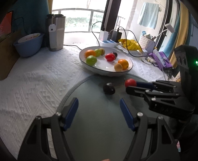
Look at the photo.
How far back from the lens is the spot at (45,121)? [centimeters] Approximately 6.3 centimeters
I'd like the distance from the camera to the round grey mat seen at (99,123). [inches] Approximately 4.6 inches
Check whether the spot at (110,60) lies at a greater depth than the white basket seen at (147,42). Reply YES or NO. NO
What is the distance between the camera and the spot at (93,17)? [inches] Approximately 54.1 inches
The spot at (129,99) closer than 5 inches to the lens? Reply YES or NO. NO
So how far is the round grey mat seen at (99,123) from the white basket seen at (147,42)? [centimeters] Approximately 50.8 centimeters
